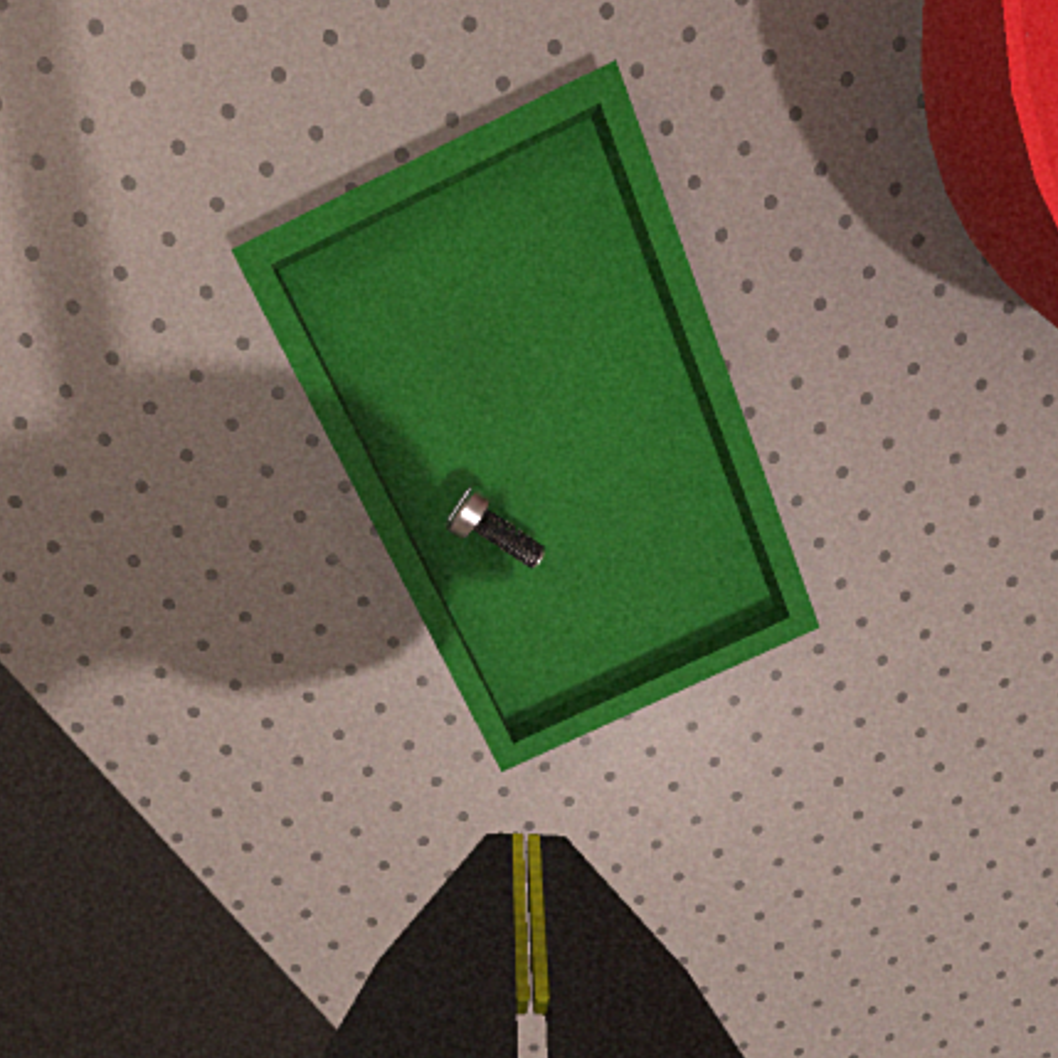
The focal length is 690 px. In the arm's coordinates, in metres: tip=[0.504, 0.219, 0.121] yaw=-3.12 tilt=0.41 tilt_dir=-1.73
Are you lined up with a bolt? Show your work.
Bolt: pixel (492, 526)
Spot straight below the gripper: (483, 643)
Offset right in the image ≈ 0.001 m
Offset up in the image ≈ 0.039 m
Image right, in the arm's axes = (cos(yaw), sin(yaw)) = (cos(-3.12), sin(-3.12)) = (-1.000, -0.022)
Image up, in the arm's axes = (-sin(yaw), cos(yaw)) = (0.022, -1.000)
Move = offset right · image right + offset up · image up = 0.001 · (-1.000, -0.022) + 0.039 · (0.022, -1.000) = (0.000, -0.039) m
New position = tip + move = (0.504, 0.219) + (0.000, -0.039) = (0.504, 0.180) m
Distance to move = √(0.000² + (-0.039)²) = 0.039 m
Lined up (within 0.02 m)? 0.039 ≥ 0.02, so no
